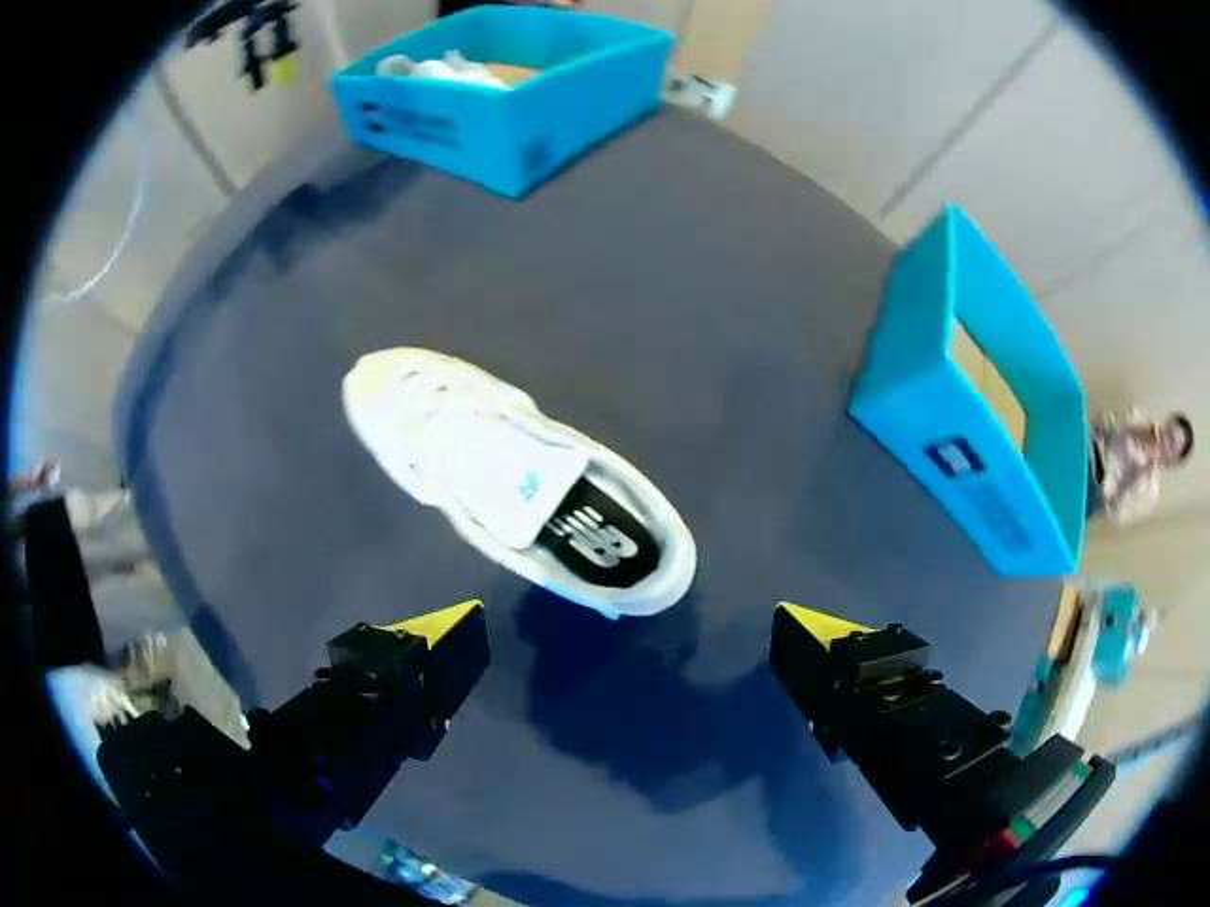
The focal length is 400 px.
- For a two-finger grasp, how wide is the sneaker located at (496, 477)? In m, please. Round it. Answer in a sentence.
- Side to side, the width of the sneaker located at (496, 477) is about 0.09 meters.
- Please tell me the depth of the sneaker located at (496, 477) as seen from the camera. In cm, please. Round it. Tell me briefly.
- The sneaker located at (496, 477) sits 21 centimeters from the camera.
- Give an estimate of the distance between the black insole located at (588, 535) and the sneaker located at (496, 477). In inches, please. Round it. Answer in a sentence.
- The Euclidean distance from the black insole located at (588, 535) to the sneaker located at (496, 477) measures 3 inches.
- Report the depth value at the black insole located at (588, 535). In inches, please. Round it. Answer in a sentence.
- Seen from the camera, the black insole located at (588, 535) lies at a depth of 10 inches.
